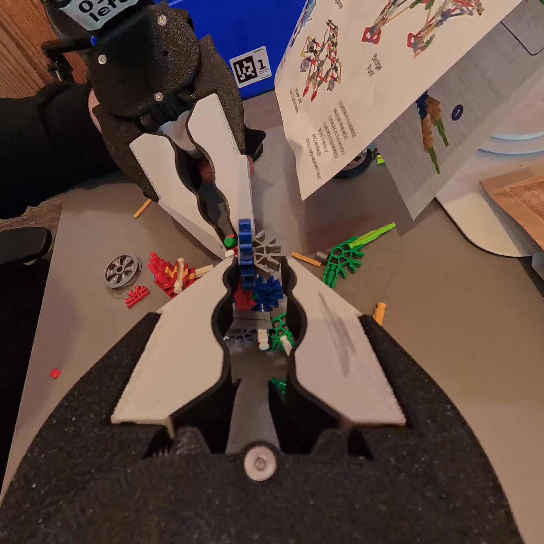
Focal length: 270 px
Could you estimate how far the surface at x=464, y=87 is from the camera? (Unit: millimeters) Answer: 145 millimeters
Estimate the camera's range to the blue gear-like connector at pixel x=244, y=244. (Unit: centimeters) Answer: 13.6 centimeters
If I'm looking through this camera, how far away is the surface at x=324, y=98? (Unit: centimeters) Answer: 14.9 centimeters
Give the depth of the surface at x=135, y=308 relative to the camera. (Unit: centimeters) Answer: 23.6 centimeters
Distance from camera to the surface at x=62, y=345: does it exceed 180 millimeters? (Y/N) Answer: Y
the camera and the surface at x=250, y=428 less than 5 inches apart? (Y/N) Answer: N
